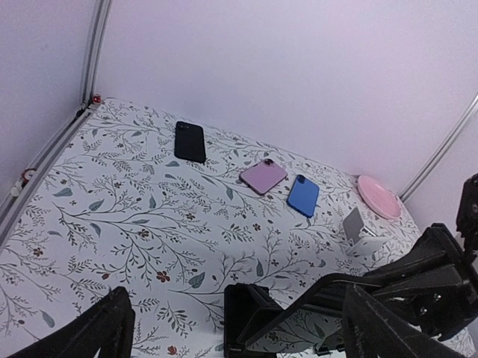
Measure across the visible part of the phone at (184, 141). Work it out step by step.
Actual span ≈ 7.2 cm
Edges: (174, 141), (204, 143)
Apparent span = √((204 − 174)² + (143 − 141)²) = 30 px
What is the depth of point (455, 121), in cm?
71.3
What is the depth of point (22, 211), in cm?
28.6
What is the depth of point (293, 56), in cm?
58.2
